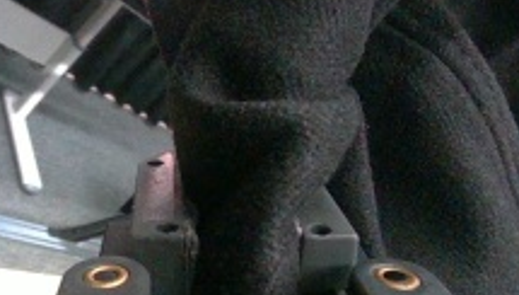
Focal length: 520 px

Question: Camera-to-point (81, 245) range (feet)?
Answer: Approximately 5.3 ft.

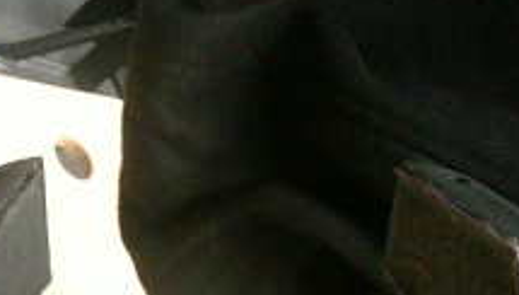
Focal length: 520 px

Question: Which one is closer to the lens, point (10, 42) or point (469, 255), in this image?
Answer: Point (469, 255) is in front.

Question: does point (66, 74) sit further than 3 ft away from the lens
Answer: yes

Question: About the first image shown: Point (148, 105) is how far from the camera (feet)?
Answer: Roughly 8.7 ft from the viewpoint.

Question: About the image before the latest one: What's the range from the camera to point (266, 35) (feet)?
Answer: 0.3 ft from the camera.

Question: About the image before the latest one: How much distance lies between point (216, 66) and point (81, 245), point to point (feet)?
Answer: Around 5.5 ft.

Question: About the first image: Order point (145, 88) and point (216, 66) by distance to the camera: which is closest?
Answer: It looks like point (216, 66) is nearer.

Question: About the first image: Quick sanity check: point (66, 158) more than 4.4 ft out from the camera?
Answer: yes

